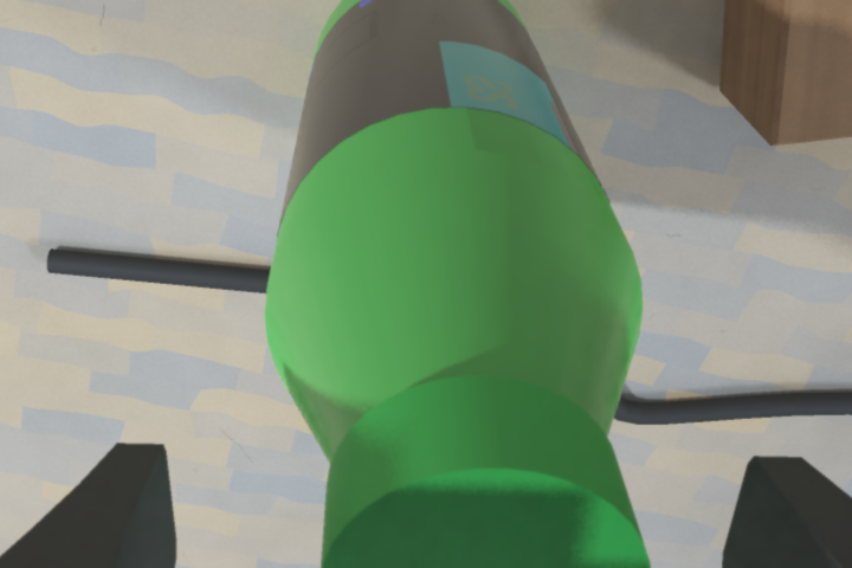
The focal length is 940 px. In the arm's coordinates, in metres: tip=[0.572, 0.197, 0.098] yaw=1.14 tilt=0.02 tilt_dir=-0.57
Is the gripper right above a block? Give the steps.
Block: at (791, 68)
Spot straight below the gripper: (435, 319)
Error right in the picture ≈ 0.067 m
Error up in the picture ≈ 0.023 m
Picture right, in the arm's axes = (cos(yaw), sin(yaw)) = (cos(1.14), sin(1.14)) = (0.418, 0.909)
Picture up, in the arm's axes = (-sin(yaw), cos(yaw)) = (-0.909, 0.418)
Move = error right × picture right + error up × picture up = 0.067 × (0.418, 0.909) + 0.023 × (-0.909, 0.418) = (0.007, 0.071) m
New position = tip + move = (0.572, 0.197) + (0.007, 0.071) = (0.579, 0.268) m
Length of the move = √(0.007² + 0.071²) = 0.071 m
Lined up (within 0.02 m)? 0.071 ≥ 0.02, so no
